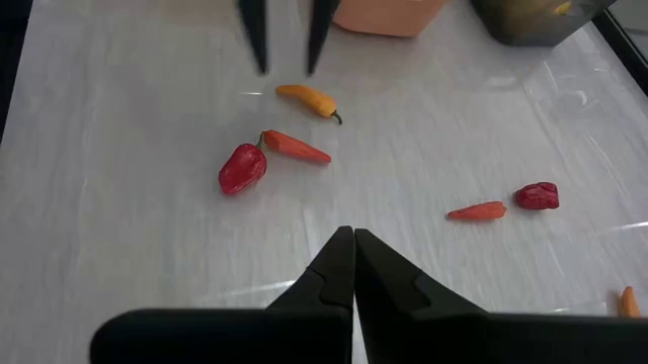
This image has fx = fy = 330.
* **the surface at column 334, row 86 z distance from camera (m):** 0.315
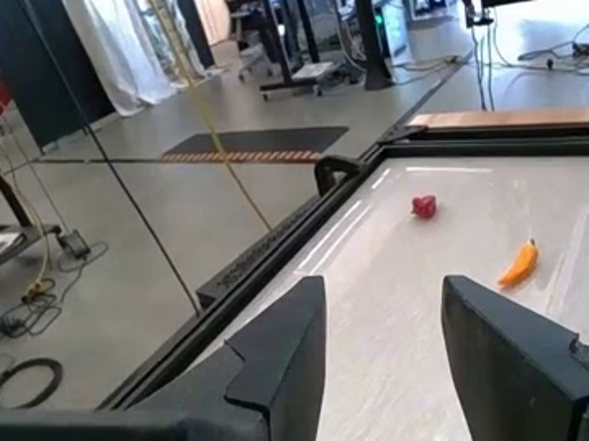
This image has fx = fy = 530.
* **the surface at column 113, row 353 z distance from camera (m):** 1.886
